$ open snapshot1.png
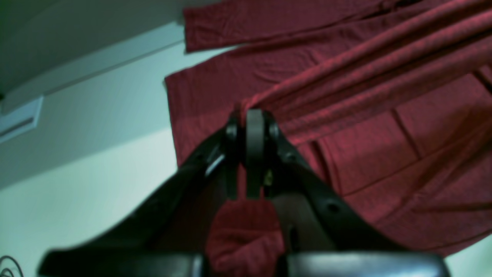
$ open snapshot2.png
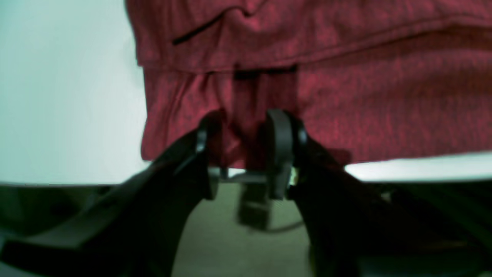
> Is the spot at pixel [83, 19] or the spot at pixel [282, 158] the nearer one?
the spot at pixel [282, 158]
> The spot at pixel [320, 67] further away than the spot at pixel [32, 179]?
no
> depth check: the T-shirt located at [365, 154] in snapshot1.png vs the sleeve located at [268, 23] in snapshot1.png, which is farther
the sleeve
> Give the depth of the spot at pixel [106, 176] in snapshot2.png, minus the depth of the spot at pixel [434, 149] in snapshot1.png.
-80 millimetres
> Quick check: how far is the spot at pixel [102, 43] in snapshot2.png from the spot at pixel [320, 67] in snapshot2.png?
135 millimetres
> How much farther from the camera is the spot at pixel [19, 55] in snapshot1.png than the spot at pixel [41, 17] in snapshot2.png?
269 millimetres
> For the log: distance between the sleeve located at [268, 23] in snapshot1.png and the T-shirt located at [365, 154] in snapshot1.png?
257 millimetres
